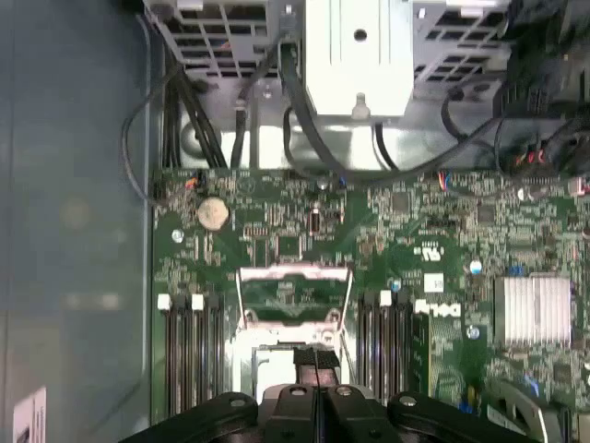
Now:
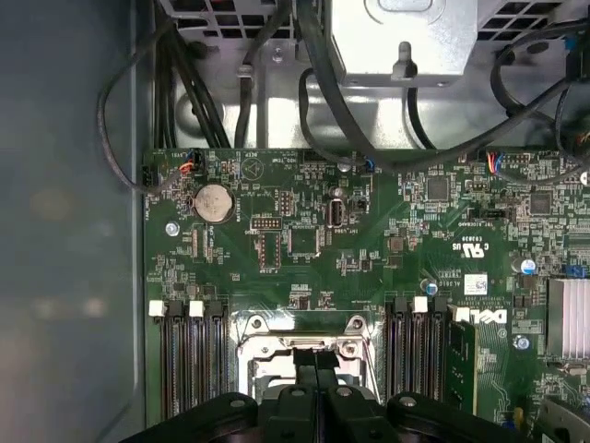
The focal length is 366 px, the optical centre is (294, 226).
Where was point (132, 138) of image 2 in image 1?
[145, 160]
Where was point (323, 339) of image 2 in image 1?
[306, 330]
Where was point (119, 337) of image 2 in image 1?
[132, 325]
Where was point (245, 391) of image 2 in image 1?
[238, 376]
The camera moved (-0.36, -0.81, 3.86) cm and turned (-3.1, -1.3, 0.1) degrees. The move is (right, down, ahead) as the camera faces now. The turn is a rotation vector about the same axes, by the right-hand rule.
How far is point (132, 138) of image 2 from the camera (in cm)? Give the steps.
In image 1: (145, 160)
Lens distortion: small
Without the rotation = (145, 160) rotated by (3.1, 1.3, -0.1) degrees = (153, 140)
Parallax in x = 153 - 132 = 21 px
Pixels from centre = 153 - 294 = -141 px
Depth = (focal length · move right - pixels from centre · move ahead) / parallax = (366 · (-0.36) - (-141) · 3.86) / 21 = (-131.76 - (-544.26)) / 21 = 412.5 / 21 = 19.6 cm
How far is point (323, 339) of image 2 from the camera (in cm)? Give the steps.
In image 1: (306, 330)
Lens distortion: small
Without the rotation = (306, 330) rotated by (3.1, 1.3, -0.1) degrees = (314, 309)
Parallax in y = 309 - 339 = -30 px
Pixels from centre = 309 - 226 = 83 px
Depth = (focal length · move down - pixels from centre · move ahead) / parallax = (366 · (-0.81) - 83 · 3.86) / (-30) = (-296.46 - 320.38) / (-30) = -616.84 / (-30) = 20.6 cm
